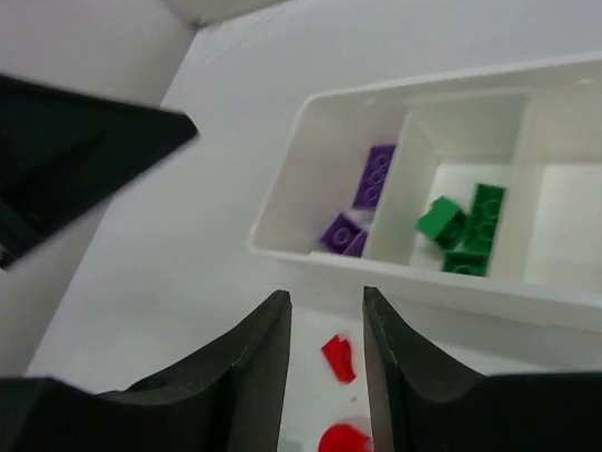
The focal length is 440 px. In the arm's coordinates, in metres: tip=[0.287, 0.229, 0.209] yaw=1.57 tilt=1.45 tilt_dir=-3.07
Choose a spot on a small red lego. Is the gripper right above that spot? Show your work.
Small red lego: at (337, 358)
Going straight down, the gripper lands at: (484, 398)
Gap right in the image ≈ -0.102 m
Gap up in the image ≈ 0.040 m
Image right, in the arm's axes = (cos(yaw), sin(yaw)) = (cos(1.57), sin(1.57)) = (0.001, 1.000)
Image up, in the arm's axes = (-sin(yaw), cos(yaw)) = (-1.000, 0.001)
Move = gap right × image right + gap up × image up = -0.102 × (0.001, 1.000) + 0.040 × (-1.000, 0.001) = (-0.040, -0.102) m
New position = tip + move = (0.287, 0.229) + (-0.040, -0.102) = (0.247, 0.127) m
Length of the move = √((-0.040)² + (-0.102)²) = 0.110 m
Lined up (within 0.02 m)? 0.110 ≥ 0.02, so no
